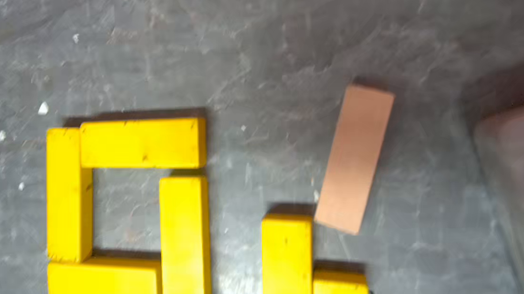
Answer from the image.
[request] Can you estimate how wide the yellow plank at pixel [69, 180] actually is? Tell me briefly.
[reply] Best guess: 34mm.
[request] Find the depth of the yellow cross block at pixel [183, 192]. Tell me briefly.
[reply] Looks like 210mm.
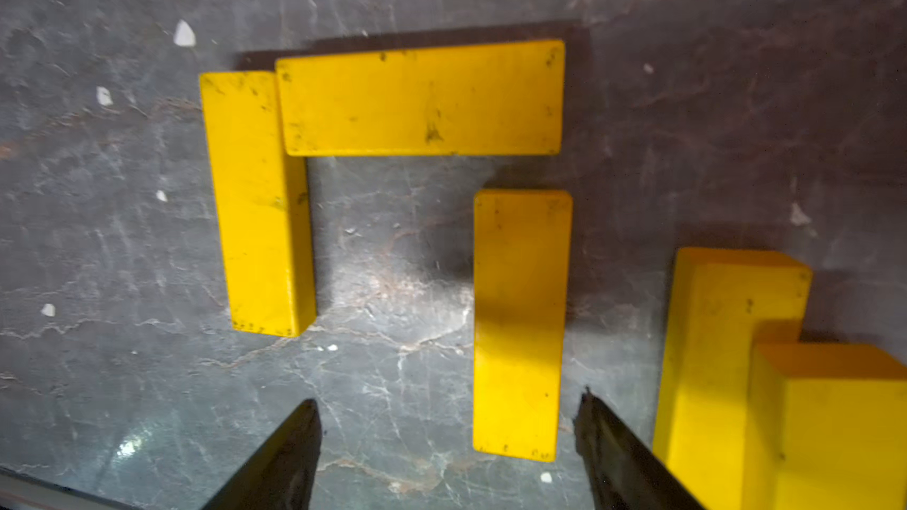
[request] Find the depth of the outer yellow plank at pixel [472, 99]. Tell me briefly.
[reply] Looks like 109mm.
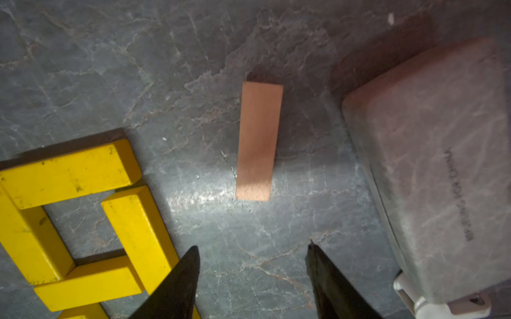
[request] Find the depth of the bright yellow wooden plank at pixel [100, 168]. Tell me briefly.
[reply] Looks like 126mm.
